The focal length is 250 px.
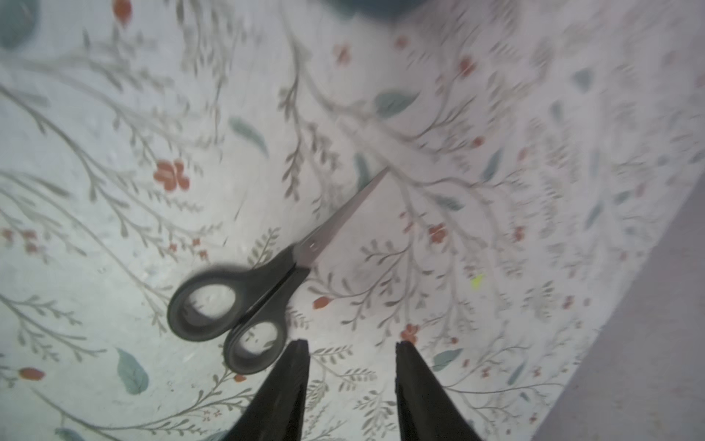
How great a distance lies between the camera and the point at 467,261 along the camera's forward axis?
0.198 metres

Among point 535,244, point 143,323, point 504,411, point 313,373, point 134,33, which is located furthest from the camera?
point 504,411

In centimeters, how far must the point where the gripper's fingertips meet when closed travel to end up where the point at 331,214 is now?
7.4

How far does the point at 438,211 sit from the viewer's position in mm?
178

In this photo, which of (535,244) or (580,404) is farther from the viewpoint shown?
(580,404)

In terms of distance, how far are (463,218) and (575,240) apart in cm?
15.9

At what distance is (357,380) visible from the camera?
180 millimetres

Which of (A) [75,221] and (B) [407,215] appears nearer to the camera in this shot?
(A) [75,221]

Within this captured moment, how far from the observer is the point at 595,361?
310mm

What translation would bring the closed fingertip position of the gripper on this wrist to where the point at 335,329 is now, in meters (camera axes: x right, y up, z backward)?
(-0.010, -0.019, -0.069)

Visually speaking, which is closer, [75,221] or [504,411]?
[75,221]

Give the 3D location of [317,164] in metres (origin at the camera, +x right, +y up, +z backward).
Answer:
(-0.017, 0.027, -0.140)

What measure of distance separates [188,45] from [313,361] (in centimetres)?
17.6

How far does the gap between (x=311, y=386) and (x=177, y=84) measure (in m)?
0.179

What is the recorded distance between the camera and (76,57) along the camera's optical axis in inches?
3.84

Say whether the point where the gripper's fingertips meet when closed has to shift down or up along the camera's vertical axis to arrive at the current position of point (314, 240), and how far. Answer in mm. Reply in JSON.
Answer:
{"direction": "up", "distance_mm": 38}

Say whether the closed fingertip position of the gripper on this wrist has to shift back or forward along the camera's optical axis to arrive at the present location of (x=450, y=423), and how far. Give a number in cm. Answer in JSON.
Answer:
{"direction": "back", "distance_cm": 3.5}

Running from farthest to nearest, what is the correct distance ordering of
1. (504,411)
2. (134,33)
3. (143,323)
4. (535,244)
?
1. (504,411)
2. (535,244)
3. (143,323)
4. (134,33)

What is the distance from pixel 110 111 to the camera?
0.104 m

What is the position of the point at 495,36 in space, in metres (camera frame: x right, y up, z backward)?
(0.101, 0.114, -0.168)

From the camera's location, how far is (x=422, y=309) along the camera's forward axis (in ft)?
0.623

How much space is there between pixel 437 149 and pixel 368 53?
0.071m

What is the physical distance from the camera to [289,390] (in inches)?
3.06

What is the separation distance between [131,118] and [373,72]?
4.75 inches

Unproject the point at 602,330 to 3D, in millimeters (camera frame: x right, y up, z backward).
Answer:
(323, -135, -313)

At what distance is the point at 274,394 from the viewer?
0.069 metres

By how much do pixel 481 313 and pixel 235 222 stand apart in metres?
0.211
